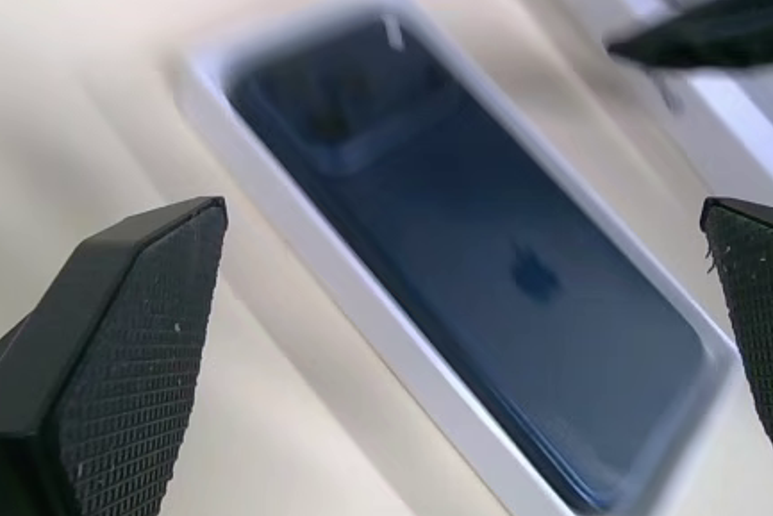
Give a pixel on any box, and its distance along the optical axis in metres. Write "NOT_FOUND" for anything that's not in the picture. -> 368,307, 0.185 m
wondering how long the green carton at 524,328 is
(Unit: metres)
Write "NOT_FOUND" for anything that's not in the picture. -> NOT_FOUND
